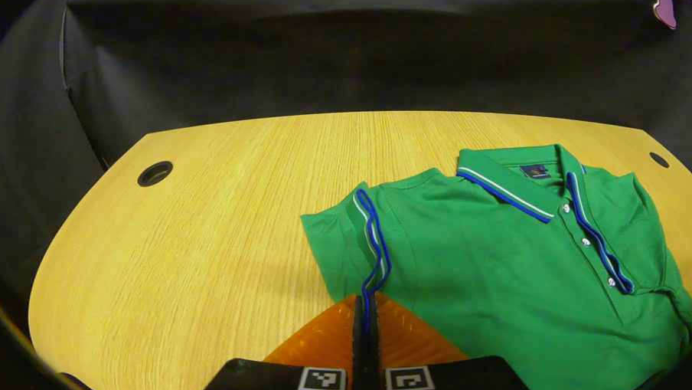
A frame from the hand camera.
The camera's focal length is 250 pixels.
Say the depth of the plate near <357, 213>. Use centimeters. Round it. Plate not visible.
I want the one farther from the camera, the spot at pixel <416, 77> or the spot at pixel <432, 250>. The spot at pixel <416, 77>.
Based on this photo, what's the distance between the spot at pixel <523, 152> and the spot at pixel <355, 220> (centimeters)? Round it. 21 cm.
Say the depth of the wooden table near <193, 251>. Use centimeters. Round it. 18 cm.
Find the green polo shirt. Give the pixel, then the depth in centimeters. <521, 267>, 14 cm
